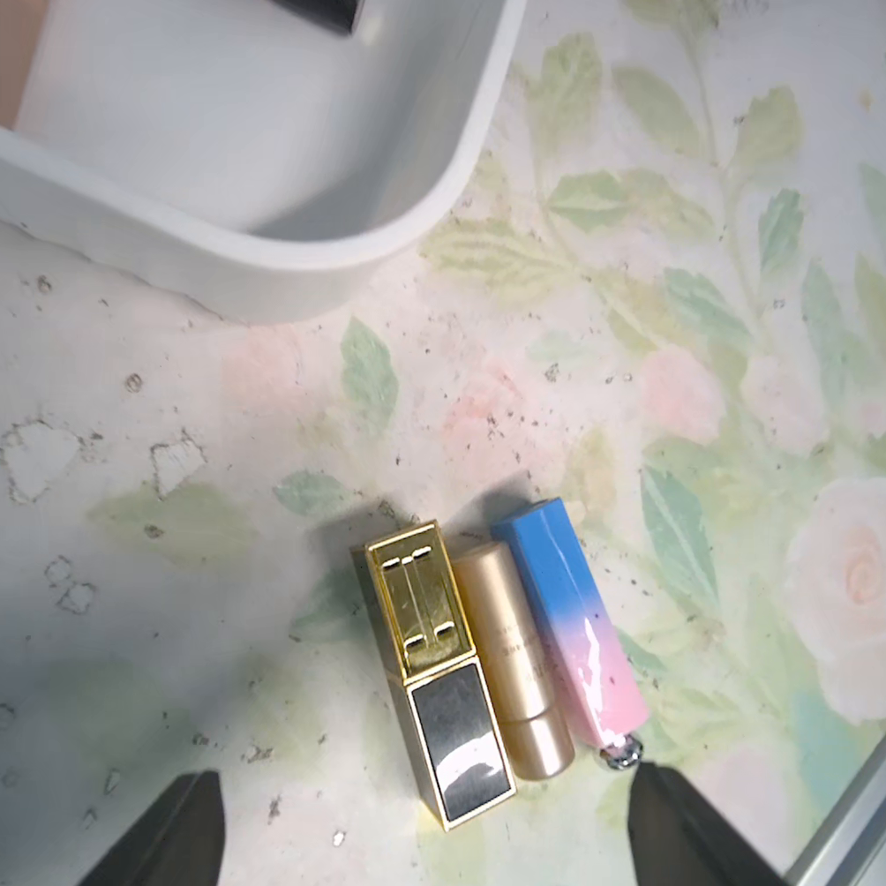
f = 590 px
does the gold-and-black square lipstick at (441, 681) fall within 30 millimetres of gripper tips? nope
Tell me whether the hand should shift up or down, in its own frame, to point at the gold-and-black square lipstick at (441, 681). down
